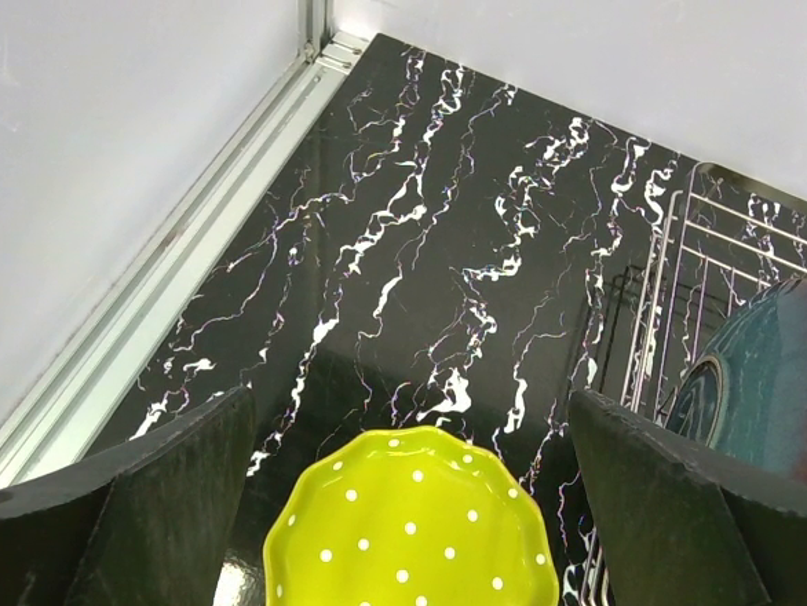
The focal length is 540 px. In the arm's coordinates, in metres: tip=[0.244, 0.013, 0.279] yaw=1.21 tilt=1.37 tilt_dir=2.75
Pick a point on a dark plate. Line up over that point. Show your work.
Dark plate: pixel (766, 372)
Spot straight below the gripper: (357, 533)
Error right in the image ≈ 0.211 m
Error up in the image ≈ 0.070 m
Image right, in the arm's axes = (cos(yaw), sin(yaw)) = (cos(1.21), sin(1.21)) = (0.353, 0.936)
Image up, in the arm's axes = (-sin(yaw), cos(yaw)) = (-0.936, 0.353)
Move = error right · image right + error up · image up = 0.211 · (0.353, 0.936) + 0.070 · (-0.936, 0.353) = (0.009, 0.222) m
Goal = tip + move = (0.244, 0.013) + (0.009, 0.222) = (0.253, 0.235) m
Length of the move = √(0.009² + 0.222²) = 0.222 m
Lined up before the move (within 0.02 m)? 0.222 ≥ 0.02, so no
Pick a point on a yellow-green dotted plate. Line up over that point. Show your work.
Yellow-green dotted plate: pixel (408, 551)
Spot straight below the gripper: (357, 533)
Error right in the image ≈ 0.035 m
Error up in the image ≈ -0.010 m
Image right, in the arm's axes = (cos(yaw), sin(yaw)) = (cos(1.21), sin(1.21)) = (0.353, 0.936)
Image up, in the arm's axes = (-sin(yaw), cos(yaw)) = (-0.936, 0.353)
Move = error right · image right + error up · image up = 0.035 · (0.353, 0.936) + (-0.010) · (-0.936, 0.353) = (0.022, 0.029) m
Goal = tip + move = (0.244, 0.013) + (0.022, 0.029) = (0.266, 0.042) m
Length of the move = √(0.022² + 0.029²) = 0.036 m
Lined up before the move (within 0.02 m)? 0.036 ≥ 0.02, so no
